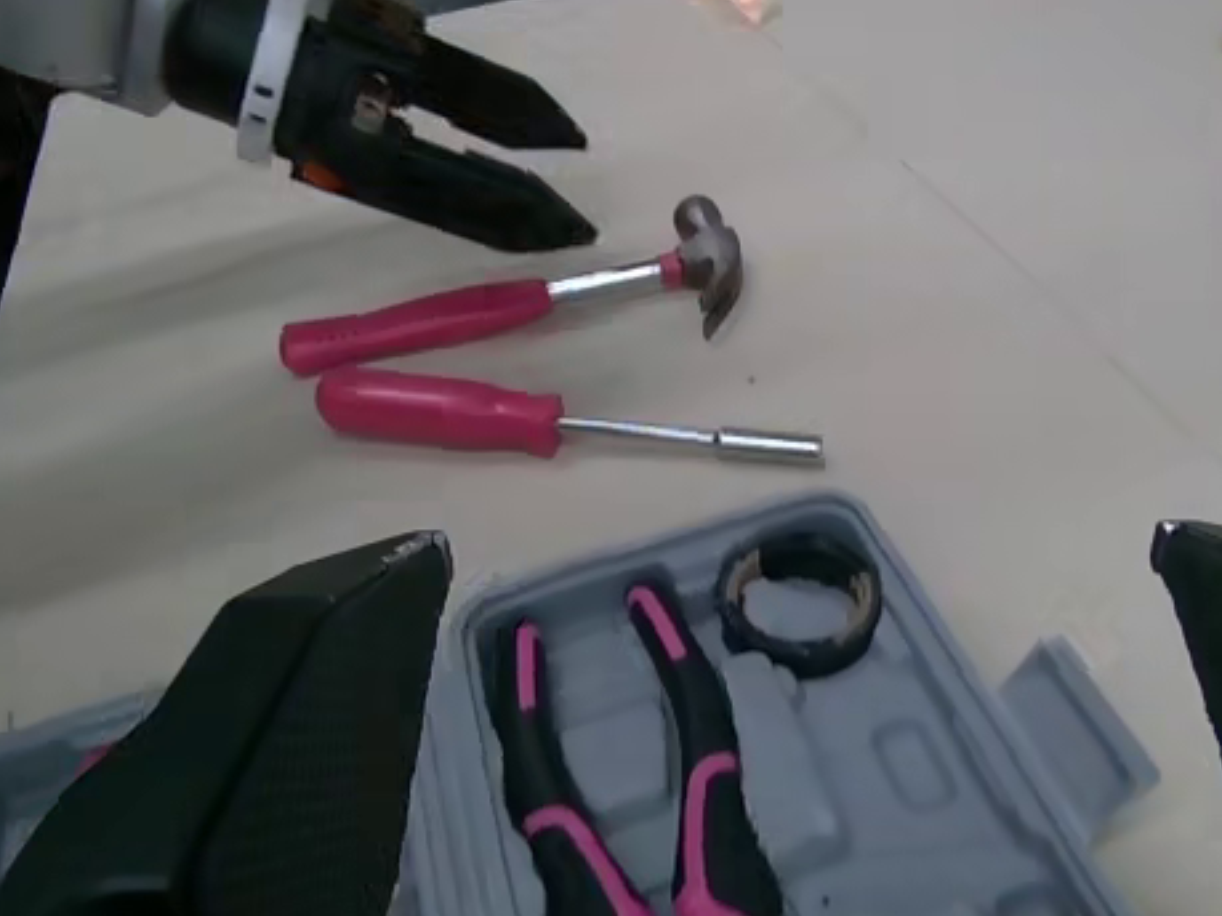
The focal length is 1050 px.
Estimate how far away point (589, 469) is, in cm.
34.2
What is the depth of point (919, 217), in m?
0.44
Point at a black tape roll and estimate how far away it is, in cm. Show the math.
Pixel: (789, 557)
Edges: (717, 605), (879, 605)
Apparent size = 879 - 717 = 162 px
Real size ≈ 4.2 cm
Depth = focal length × real size / apparent size = 1050 × 4.2 / 162 = 27.2 cm
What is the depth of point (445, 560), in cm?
9.9
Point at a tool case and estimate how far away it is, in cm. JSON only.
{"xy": [930, 805], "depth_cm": 23.6}
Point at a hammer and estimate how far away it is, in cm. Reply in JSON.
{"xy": [706, 264], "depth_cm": 40.2}
